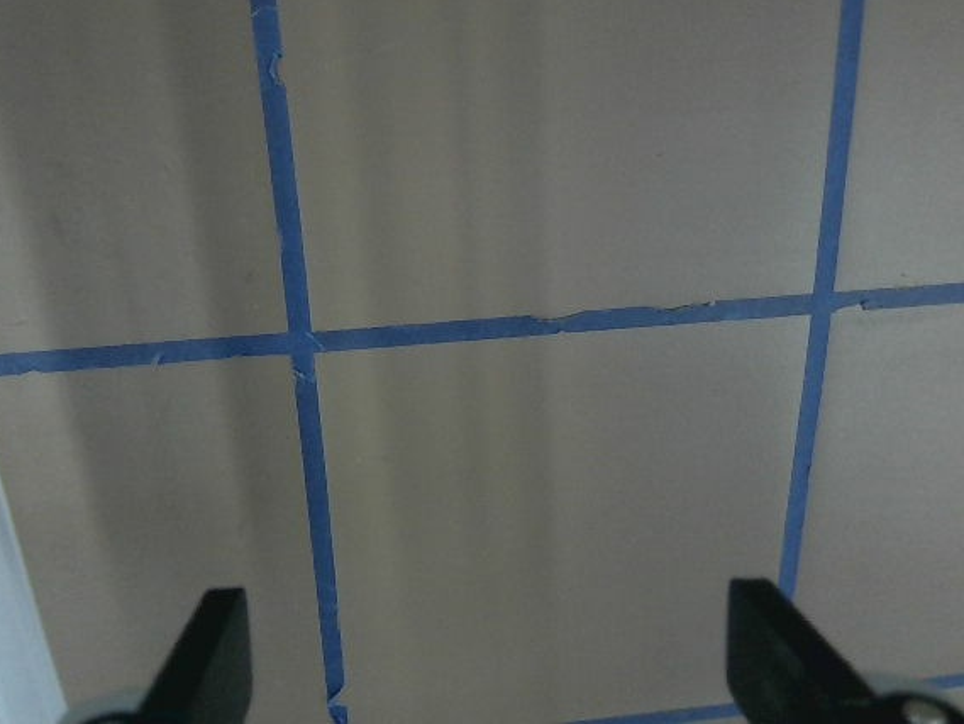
1. In the hand cam, gripper up or down to aim squarely at the blue tape grid located at (x=299, y=343)?
[A] down [B] up
B
2. Before grasping the blue tape grid located at (x=299, y=343), does the gripper need to go left?
[A] Yes [B] No
A
3. How far does the hand need to go straight ahead to be even with the blue tape grid located at (x=299, y=343)?
[A] 85.0 centimetres [B] 19.1 centimetres [C] 40.3 centimetres [D] 9.1 centimetres
B
